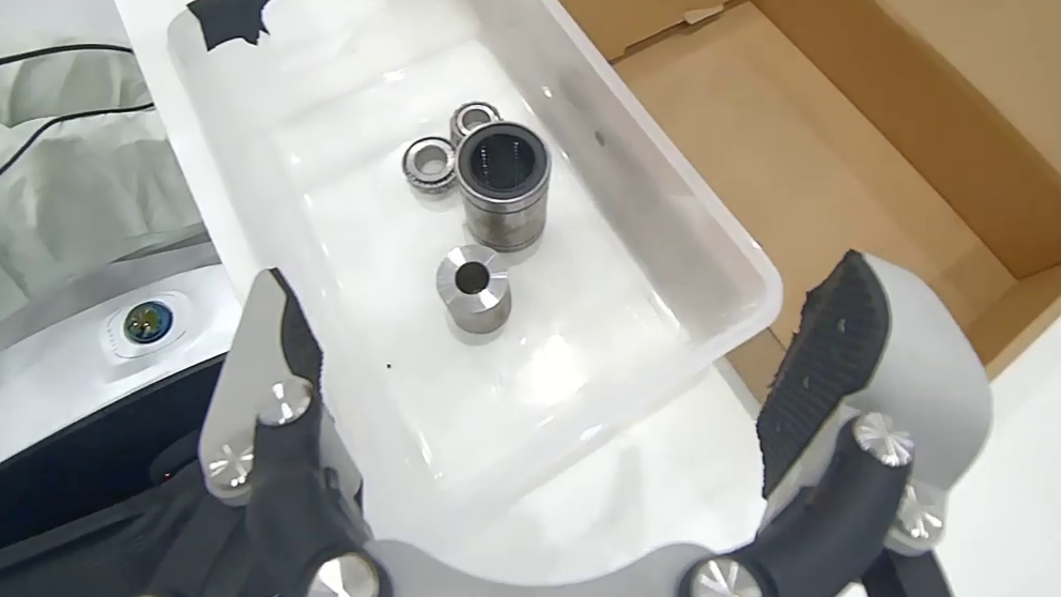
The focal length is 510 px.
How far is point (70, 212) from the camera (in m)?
0.50
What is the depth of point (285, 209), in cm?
33.0
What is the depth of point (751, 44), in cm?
38.7
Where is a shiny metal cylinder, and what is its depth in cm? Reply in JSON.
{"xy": [502, 162], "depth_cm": 29.0}
